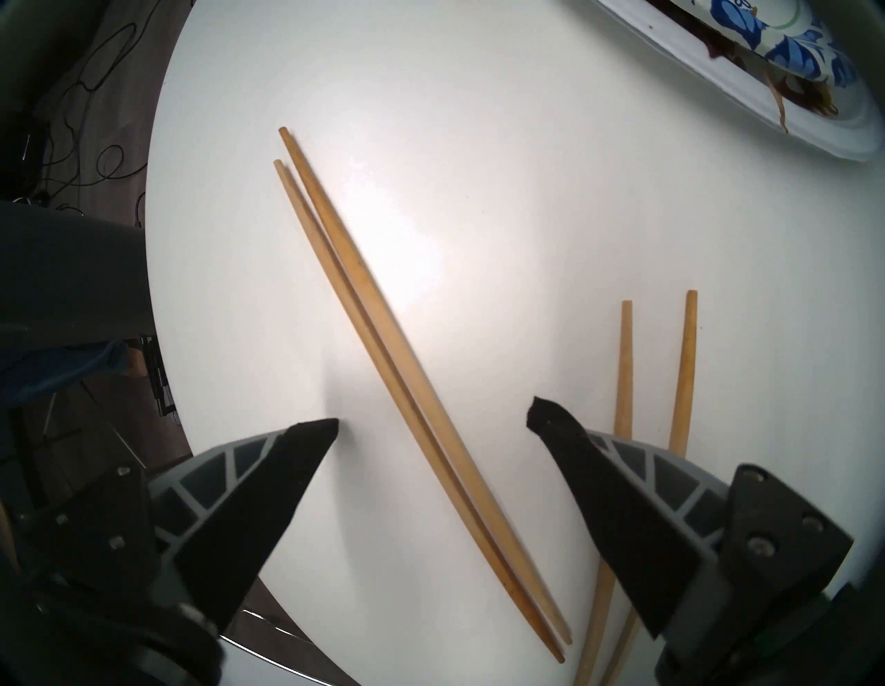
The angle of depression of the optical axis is 83°.
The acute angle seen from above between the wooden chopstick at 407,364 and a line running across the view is 61°.
